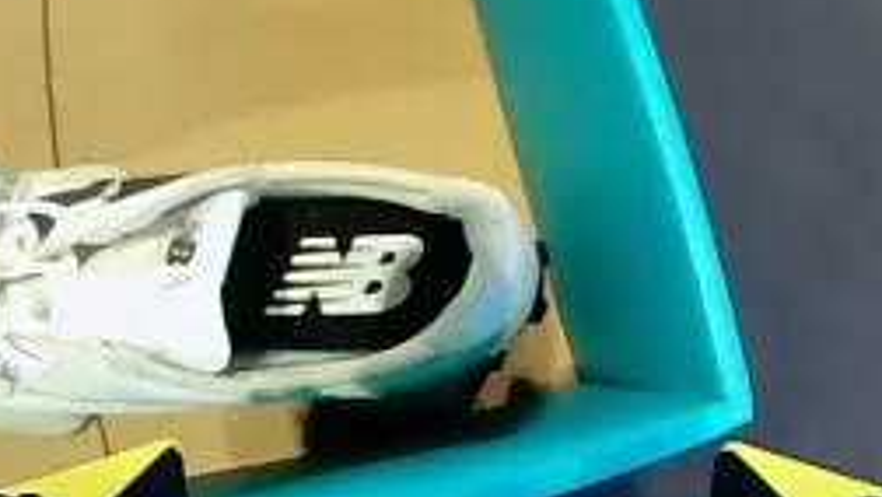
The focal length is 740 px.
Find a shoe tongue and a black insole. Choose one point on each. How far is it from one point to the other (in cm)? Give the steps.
Shoe tongue: at (145, 292), depth ≈ 19.7 cm
Black insole: at (330, 274), depth ≈ 20.7 cm
Gap across the image ≈ 5.3 cm
Depth gap = 20.7 - 19.7 = 1.0 cm
Total distance = √(gap across the image² + depth gap²) = √(5.3² + 1.0²) = 5.4 cm
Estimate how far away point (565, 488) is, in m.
0.177
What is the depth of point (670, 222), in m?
0.204
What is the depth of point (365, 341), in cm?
20.9
